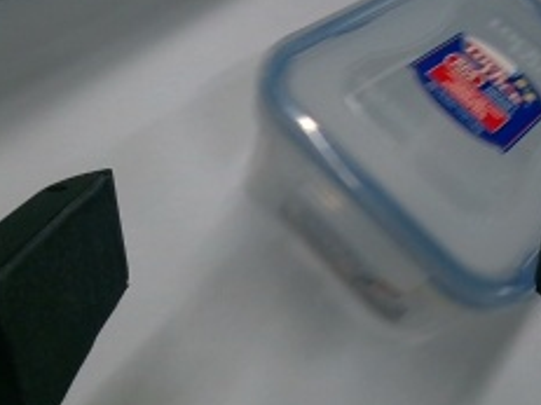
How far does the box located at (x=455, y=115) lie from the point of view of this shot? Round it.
14 cm
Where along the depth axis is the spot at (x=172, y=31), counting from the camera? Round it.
20 cm
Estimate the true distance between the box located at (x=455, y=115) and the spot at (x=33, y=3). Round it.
16 cm
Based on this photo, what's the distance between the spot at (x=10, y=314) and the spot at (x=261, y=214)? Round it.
11 cm
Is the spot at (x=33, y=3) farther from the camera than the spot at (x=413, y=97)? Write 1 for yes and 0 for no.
1
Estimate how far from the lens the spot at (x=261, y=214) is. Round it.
17 cm
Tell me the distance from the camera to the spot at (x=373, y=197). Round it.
12 cm
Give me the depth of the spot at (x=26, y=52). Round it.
18 cm
